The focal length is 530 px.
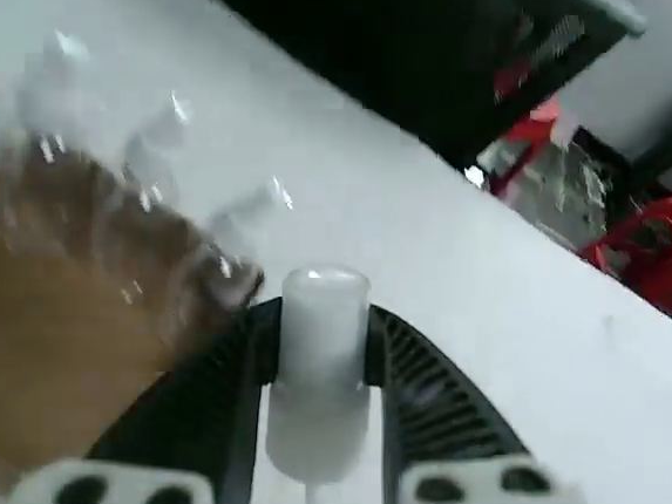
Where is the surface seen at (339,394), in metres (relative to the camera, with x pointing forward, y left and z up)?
(0.134, -0.001, -0.036)

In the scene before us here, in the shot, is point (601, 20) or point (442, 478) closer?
point (442, 478)

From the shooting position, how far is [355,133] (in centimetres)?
47.9

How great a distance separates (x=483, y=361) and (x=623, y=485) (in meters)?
0.140

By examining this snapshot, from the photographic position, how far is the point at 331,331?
0.128m

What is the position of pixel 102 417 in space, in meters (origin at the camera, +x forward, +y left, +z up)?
(0.296, 0.127, -0.090)

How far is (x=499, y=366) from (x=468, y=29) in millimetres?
318

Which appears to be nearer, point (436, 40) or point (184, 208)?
point (184, 208)

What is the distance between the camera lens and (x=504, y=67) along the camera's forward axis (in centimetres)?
52.5

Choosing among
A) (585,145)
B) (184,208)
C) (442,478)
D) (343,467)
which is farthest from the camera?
(585,145)

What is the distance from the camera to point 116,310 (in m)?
0.327

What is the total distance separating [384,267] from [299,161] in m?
0.113

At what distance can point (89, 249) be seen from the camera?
32.5 centimetres

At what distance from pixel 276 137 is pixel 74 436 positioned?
0.261 meters

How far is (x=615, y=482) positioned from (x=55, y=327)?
0.404 meters

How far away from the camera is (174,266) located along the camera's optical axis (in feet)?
1.119

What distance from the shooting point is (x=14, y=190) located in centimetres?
27.7

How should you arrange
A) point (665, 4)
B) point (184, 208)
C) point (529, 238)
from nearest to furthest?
point (184, 208)
point (529, 238)
point (665, 4)

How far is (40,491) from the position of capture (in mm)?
73

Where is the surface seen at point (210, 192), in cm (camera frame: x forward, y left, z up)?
(39.1, 9.2, 4.4)

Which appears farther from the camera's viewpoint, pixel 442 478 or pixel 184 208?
pixel 184 208

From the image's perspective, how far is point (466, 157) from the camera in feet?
2.112

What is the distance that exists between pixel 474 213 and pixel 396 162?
8.7 cm
